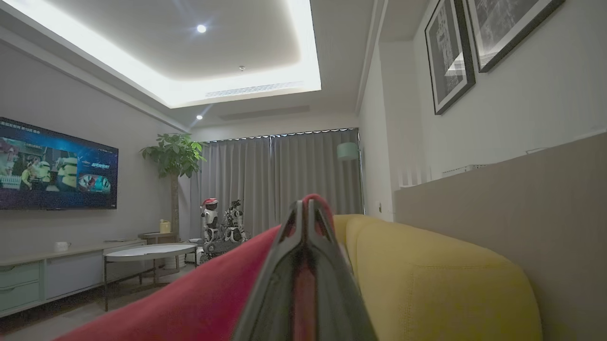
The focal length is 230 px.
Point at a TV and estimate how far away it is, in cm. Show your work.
Pixel: (58, 167)
Endpoints: (59, 132), (59, 209)
Span in pixels = 209 - 132 = 77 px
True span ≈ 73.5 cm
Distance from the camera = focal length * true span / span in pixels = 230 * 73.5 / 77 = 219.5 cm
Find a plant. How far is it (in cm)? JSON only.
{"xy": [176, 155], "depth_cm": 344.9}
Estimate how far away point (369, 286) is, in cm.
92.0
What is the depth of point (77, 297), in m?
2.242
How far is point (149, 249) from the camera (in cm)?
226.2
